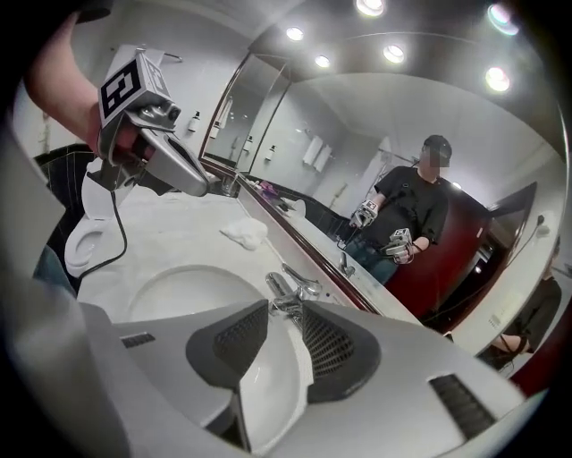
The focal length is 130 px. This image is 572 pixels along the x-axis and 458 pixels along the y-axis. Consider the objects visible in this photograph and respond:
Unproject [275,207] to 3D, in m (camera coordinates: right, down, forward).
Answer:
(-0.052, -0.107, 0.593)

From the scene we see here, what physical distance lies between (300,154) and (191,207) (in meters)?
1.436

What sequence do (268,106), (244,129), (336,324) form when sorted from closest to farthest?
(336,324), (268,106), (244,129)

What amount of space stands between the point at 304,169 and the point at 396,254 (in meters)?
1.541

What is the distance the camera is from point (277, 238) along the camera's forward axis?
551 millimetres

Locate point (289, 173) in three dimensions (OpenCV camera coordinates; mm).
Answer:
(24, -741, 1610)

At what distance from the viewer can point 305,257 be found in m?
0.445

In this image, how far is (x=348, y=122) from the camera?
1.523 m

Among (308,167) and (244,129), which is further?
(308,167)

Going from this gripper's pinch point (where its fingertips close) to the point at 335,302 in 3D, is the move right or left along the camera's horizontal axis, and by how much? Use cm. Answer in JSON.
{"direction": "right", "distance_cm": 14.8}

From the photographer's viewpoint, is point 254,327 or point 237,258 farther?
point 237,258

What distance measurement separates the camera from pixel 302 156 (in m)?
1.554

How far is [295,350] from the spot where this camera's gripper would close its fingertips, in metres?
0.255

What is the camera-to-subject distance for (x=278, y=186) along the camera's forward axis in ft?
5.420

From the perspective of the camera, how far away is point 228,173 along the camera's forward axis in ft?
2.975

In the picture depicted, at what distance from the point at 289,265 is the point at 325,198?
1.670 meters

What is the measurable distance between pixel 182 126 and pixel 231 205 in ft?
2.691

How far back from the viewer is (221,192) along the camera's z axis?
84.5 cm

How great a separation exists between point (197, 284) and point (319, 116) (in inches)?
77.12

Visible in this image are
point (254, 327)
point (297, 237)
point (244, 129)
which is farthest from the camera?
point (244, 129)

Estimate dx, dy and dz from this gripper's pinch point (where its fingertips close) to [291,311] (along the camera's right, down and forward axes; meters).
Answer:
(0.017, 0.130, 0.176)

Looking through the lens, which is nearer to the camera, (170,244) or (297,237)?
(170,244)

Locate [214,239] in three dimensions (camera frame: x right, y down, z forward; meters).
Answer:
(-0.257, 0.026, 0.445)

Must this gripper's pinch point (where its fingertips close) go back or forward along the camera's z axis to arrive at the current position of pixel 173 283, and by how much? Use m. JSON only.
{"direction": "forward", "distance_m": 0.138}

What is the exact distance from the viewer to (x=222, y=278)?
329 mm

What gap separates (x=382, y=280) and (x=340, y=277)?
2.387 feet

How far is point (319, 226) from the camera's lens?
205.2cm
